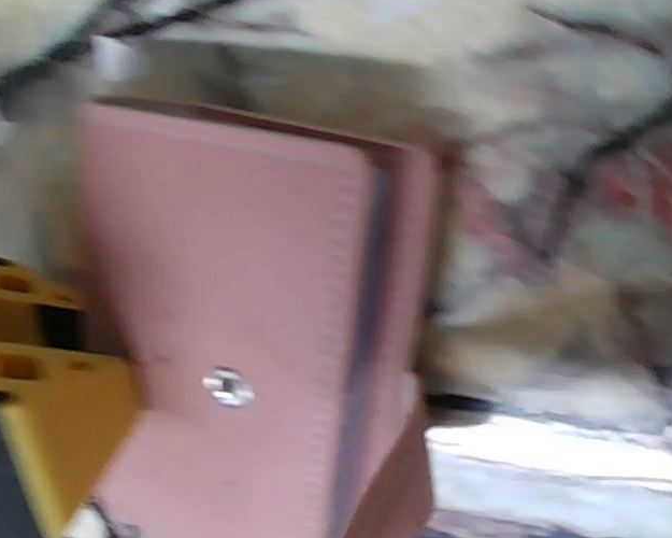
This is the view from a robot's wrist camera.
Roughly how far is the surface at (610, 429) from the surface at (596, 354) in the actual scene? Tell me briefly.
Answer: The surface at (610, 429) and the surface at (596, 354) sit about 1.7 centimetres from each other.
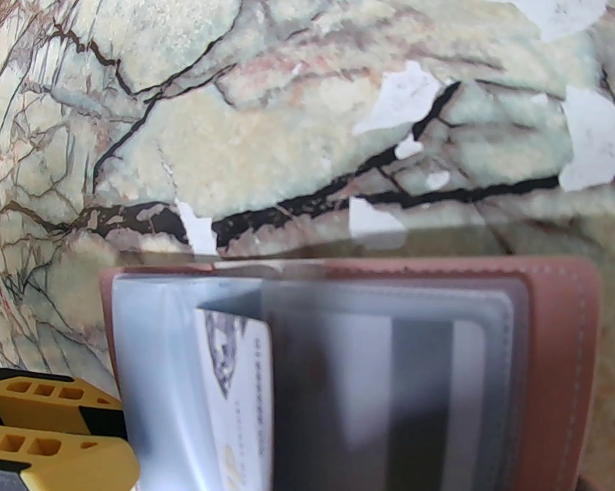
Roughly how far is the surface at (610, 403) from the surface at (46, 470) in the actual scene? Tell me briefly.
Answer: The surface at (610, 403) and the surface at (46, 470) sit about 14.9 centimetres from each other.
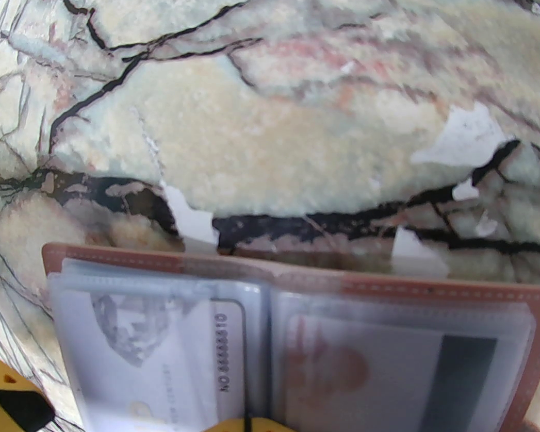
Roughly how far is the surface at (43, 81) from the surface at (225, 220) in the actual scene? Tell me briefly.
Answer: The surface at (43, 81) and the surface at (225, 220) sit about 10.9 centimetres from each other.
